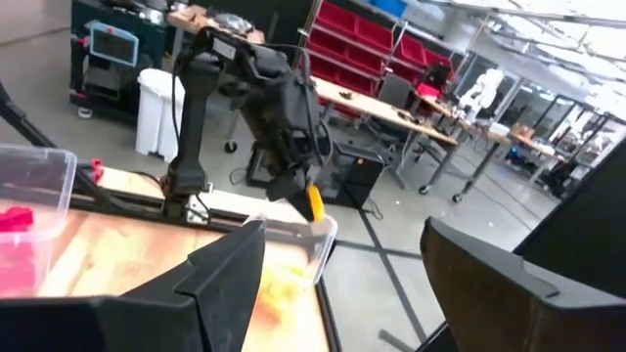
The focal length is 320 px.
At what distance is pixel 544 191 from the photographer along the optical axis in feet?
18.707

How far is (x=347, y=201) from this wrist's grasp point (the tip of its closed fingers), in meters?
2.932

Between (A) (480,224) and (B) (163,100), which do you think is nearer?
(B) (163,100)

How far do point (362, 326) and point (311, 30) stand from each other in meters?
3.861

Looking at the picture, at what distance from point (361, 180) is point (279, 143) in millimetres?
2456

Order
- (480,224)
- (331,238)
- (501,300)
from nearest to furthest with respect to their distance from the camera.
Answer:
(501,300), (331,238), (480,224)

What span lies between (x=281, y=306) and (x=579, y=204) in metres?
1.253

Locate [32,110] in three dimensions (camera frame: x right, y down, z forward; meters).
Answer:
(-2.151, -0.508, 2.386)

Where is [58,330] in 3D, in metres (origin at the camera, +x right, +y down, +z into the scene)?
(-0.028, 0.017, 0.034)

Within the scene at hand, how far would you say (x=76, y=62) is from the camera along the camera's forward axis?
241.3 centimetres

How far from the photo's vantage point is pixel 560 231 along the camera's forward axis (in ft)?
4.141

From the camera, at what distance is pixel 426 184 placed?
157.88 inches

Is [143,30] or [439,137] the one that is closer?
[143,30]

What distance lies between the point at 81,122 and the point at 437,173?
146.21 inches

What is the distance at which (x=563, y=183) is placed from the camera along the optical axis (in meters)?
5.391

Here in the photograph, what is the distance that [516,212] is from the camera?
4.663m

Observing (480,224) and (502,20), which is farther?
(502,20)

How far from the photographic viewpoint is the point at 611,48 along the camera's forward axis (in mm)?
4609

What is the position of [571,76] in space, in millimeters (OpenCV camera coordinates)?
(4098, -1606, 4979)

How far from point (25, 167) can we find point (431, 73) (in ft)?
16.516

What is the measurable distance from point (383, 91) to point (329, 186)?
1.863 metres

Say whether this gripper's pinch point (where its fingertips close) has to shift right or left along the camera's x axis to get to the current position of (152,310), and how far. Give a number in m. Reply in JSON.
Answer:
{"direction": "left", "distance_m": 0.033}

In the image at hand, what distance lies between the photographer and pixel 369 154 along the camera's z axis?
2.857 meters

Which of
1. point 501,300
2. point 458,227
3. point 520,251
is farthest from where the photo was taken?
point 458,227

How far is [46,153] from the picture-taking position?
0.616 m

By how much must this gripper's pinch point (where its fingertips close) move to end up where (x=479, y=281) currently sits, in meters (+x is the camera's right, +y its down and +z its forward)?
(0.028, 0.006, -0.036)

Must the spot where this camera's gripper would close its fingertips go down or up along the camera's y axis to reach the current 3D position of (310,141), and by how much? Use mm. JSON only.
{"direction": "up", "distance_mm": 75}
